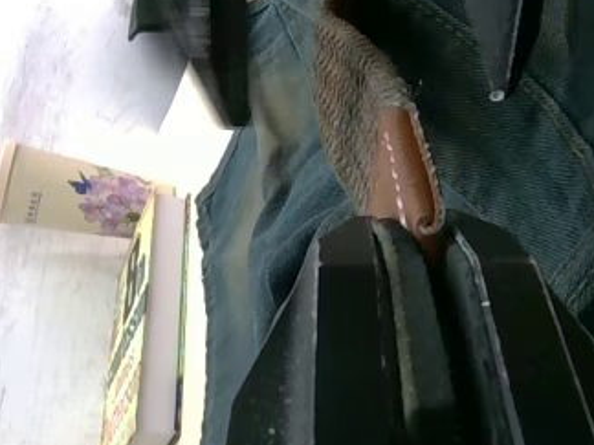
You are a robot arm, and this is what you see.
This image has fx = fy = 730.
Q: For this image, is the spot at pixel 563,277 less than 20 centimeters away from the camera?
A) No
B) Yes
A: B
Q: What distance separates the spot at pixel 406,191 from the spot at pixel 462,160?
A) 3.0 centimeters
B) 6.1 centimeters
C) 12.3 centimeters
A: C
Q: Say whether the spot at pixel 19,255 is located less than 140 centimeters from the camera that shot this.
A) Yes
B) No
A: A
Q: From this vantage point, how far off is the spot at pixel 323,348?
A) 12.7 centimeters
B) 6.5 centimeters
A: B
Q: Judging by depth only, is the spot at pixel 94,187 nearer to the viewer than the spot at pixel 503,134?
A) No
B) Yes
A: A
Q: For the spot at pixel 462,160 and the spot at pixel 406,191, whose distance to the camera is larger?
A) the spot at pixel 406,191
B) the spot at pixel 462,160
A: B
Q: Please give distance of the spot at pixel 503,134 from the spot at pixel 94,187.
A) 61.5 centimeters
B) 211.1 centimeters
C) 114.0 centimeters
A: A
